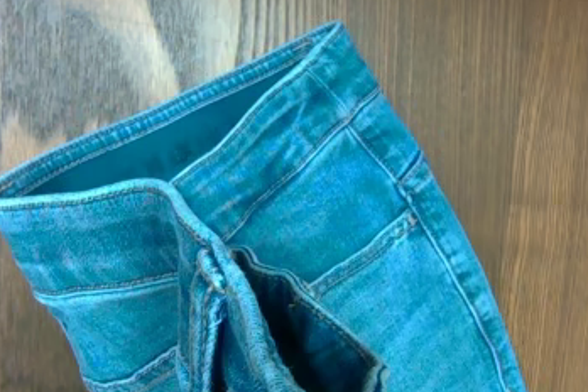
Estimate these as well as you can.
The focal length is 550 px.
the waistband width estimate: 6.8 cm
the waistband camera distance: 23.3 cm
est. length of the waistband: 18.9 cm
